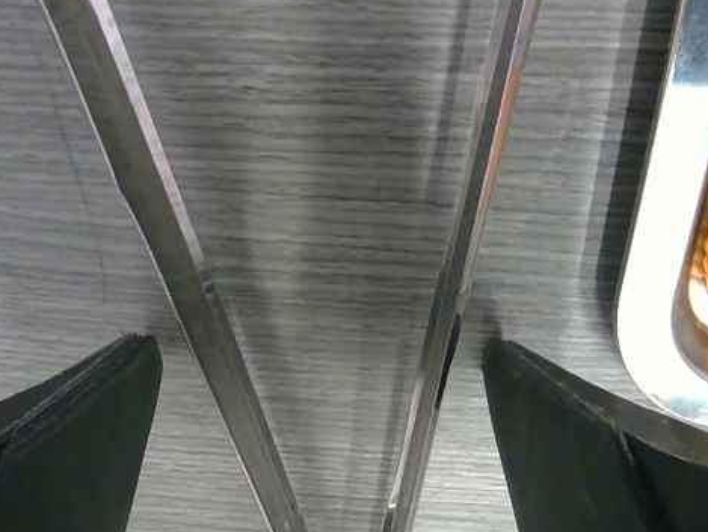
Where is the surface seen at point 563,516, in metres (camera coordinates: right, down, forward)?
(0.036, 0.043, 0.101)

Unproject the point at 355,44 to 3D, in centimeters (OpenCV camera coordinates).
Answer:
(0.0, -4.6, 12.4)

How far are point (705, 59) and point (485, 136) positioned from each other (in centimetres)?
4.3

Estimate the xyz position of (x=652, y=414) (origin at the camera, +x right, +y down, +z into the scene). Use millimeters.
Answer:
(48, 24, 95)

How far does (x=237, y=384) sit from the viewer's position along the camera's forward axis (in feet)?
0.515

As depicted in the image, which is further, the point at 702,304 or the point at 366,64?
the point at 702,304

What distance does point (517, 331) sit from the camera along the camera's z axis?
0.150 metres

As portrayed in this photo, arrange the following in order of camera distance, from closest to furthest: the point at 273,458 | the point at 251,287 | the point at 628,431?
the point at 628,431, the point at 251,287, the point at 273,458

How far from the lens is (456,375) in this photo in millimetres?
155

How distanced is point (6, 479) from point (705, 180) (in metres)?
0.136

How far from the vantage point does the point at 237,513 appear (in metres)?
0.175

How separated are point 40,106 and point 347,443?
4.51 inches

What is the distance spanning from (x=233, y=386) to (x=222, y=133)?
67 mm

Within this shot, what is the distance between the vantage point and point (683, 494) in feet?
0.223

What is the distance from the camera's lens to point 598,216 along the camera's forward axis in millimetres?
138

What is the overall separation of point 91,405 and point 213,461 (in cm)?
7.1

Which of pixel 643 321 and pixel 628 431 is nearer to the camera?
pixel 628 431

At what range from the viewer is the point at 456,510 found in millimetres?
173

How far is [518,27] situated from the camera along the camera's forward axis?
0.122 m

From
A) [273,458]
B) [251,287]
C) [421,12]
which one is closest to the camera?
[421,12]

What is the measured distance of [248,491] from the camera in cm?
17.2

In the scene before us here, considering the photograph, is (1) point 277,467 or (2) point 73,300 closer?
(2) point 73,300

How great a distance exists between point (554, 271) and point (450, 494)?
0.241 ft
